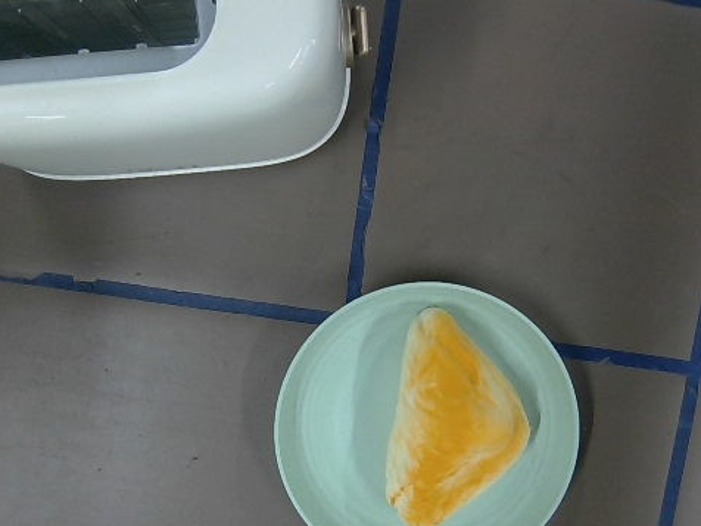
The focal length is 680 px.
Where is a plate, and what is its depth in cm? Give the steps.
Position in the image: (336, 407)
Edges: (276, 430), (578, 430)
Span in the image = 578 - 276 = 302 px
True span ≈ 20.1 cm
Distance from the camera = focal length · true span / span in the image = 680 · 20.1 / 302 = 45.3 cm
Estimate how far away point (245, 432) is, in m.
0.473
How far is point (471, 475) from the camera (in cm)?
43.6
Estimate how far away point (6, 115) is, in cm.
29.8
